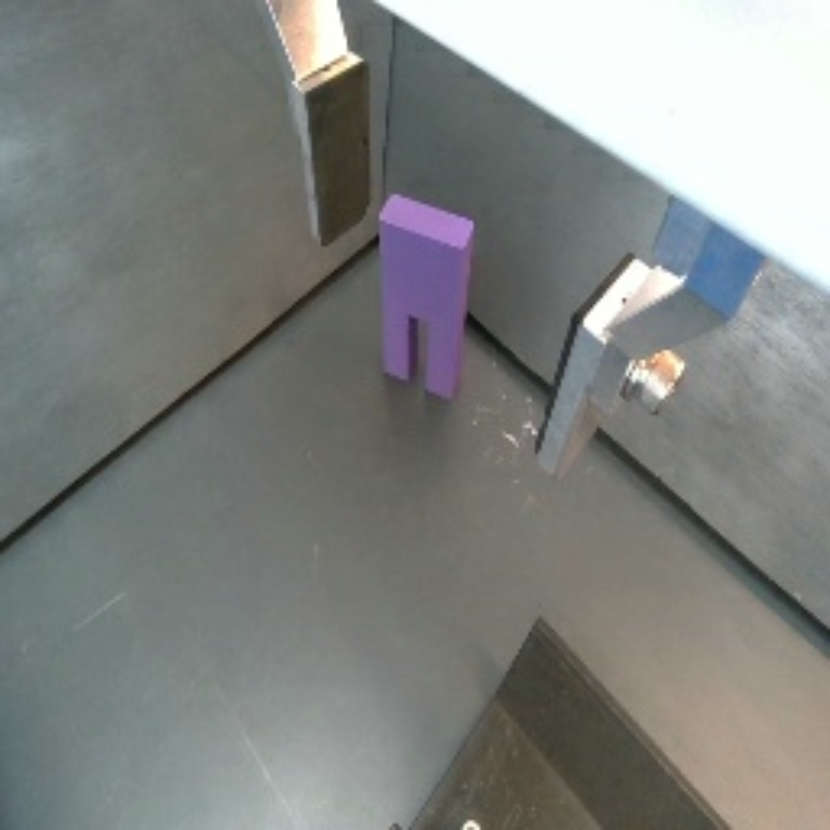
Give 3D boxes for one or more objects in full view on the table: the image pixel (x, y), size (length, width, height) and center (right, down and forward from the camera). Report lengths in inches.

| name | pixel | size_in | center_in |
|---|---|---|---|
| purple block | [423, 251] | [2.1, 0.8, 4.0] | [0.3, -1.9, 13.0] |

